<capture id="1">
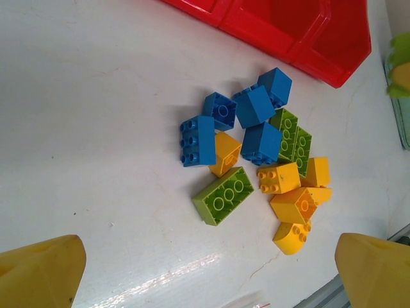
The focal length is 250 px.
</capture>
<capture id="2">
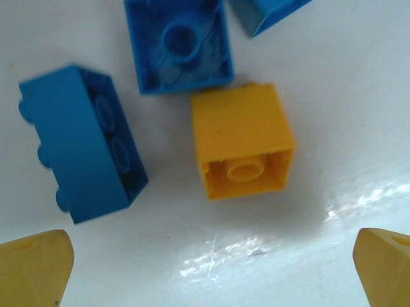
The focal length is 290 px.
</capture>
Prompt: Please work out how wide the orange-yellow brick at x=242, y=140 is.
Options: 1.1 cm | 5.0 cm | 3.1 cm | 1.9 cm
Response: 3.1 cm

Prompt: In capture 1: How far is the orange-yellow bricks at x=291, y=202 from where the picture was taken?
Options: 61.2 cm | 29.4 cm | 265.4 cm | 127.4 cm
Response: 29.4 cm

